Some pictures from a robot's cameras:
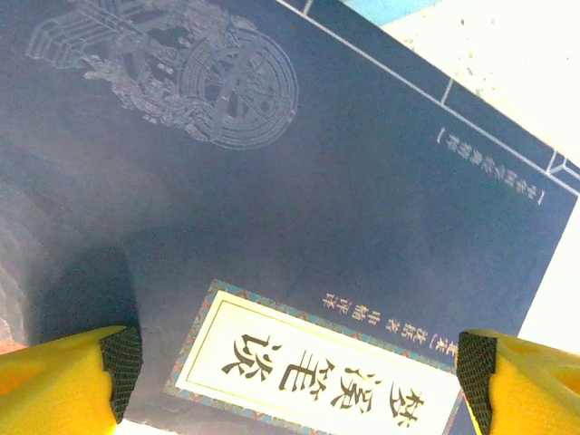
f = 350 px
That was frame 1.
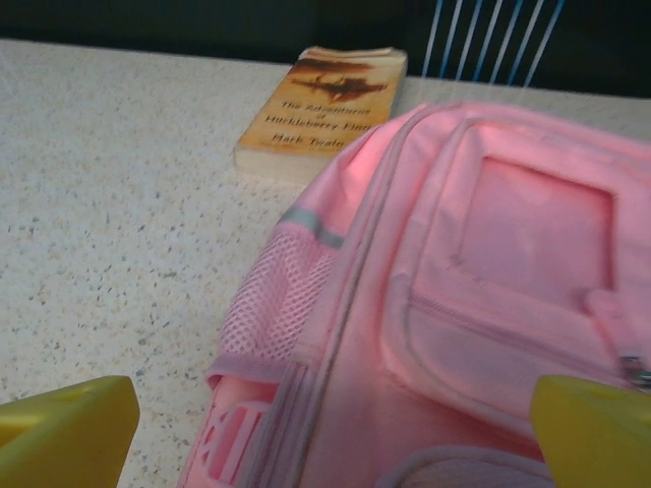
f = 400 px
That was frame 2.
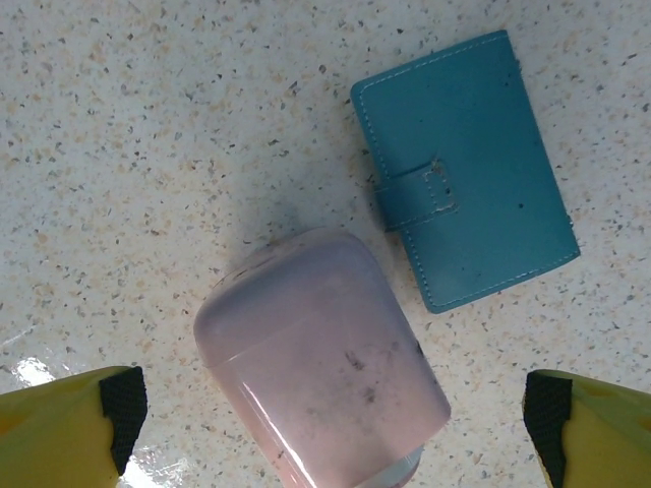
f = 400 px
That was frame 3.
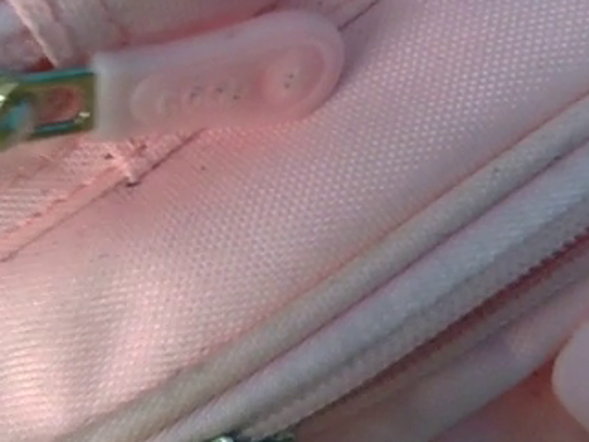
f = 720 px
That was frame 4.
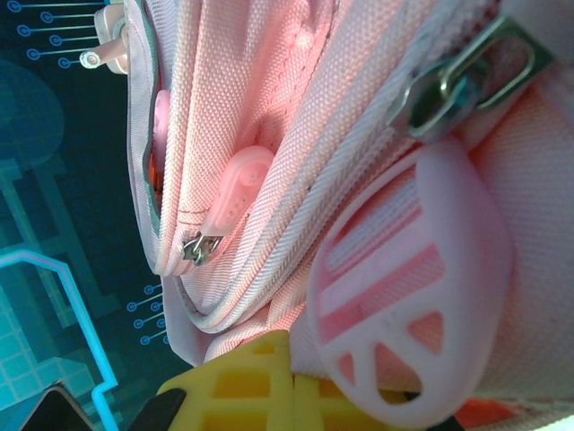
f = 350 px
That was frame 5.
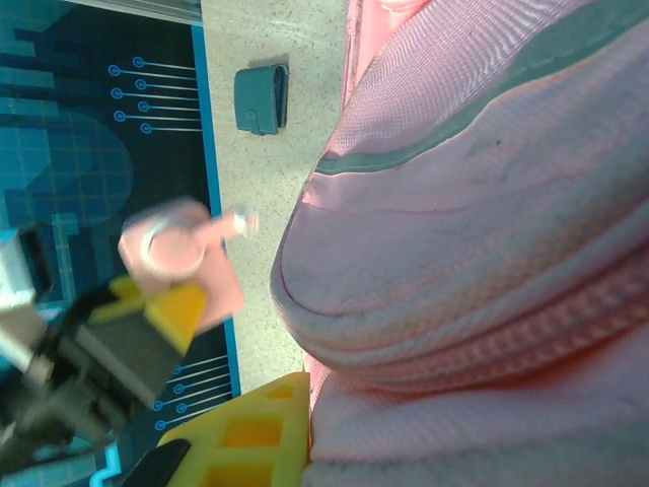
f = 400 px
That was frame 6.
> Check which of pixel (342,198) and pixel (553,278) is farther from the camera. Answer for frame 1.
Pixel (553,278), it's more distant.
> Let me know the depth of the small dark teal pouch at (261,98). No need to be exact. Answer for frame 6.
I'd estimate 47 cm.
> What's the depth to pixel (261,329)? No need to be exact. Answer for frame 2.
Roughly 17 cm.
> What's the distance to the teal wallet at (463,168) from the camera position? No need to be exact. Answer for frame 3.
Close to 16 cm.
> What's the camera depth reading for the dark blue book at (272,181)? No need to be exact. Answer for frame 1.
It's roughly 11 cm from the lens.
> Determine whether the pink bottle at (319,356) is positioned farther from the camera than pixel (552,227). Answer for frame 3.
no
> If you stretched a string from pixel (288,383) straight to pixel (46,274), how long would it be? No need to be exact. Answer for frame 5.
68 cm
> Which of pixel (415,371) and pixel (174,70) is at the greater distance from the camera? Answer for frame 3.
Pixel (174,70) is further.
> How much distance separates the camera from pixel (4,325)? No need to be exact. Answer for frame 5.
57 cm or so.
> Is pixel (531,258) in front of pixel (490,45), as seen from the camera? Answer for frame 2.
yes
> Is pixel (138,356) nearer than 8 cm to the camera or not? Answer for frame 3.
no
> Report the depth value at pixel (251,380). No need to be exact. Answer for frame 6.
Close to 65 cm.
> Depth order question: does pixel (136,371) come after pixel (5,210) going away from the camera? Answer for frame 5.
yes
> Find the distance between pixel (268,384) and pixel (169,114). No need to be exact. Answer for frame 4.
About 3 cm, straight-line.
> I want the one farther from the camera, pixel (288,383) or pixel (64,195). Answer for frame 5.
Pixel (64,195) is the farther one.
